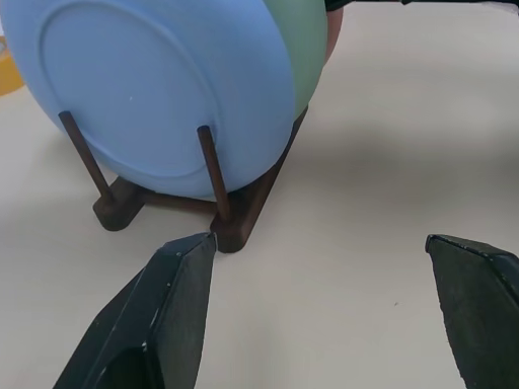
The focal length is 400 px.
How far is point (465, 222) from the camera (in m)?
0.272
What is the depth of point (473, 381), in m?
0.078
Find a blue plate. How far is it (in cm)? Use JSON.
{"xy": [158, 68], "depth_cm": 20.0}
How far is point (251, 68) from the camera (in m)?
0.196
